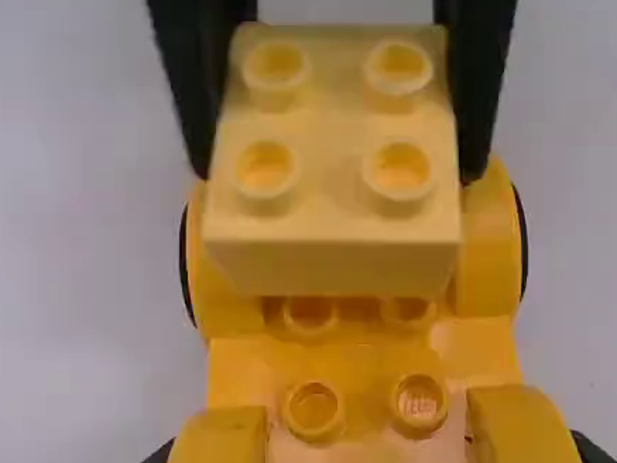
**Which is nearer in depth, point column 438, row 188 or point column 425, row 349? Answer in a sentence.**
Point column 438, row 188 is the nearer one.

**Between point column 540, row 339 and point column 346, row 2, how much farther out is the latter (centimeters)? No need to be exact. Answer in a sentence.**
Point column 346, row 2 is farther by 6 centimetres.

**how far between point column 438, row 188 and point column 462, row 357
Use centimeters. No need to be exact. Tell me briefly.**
Looks like 3 centimetres.

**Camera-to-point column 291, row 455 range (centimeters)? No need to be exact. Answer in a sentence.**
Its depth is about 8 centimetres.

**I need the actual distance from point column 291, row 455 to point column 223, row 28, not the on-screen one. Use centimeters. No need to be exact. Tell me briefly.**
Close to 6 centimetres.

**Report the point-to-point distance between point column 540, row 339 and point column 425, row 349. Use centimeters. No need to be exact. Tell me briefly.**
Straight line: 4 centimetres.

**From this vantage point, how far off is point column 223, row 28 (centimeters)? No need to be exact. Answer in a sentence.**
I'd say 8 centimetres.

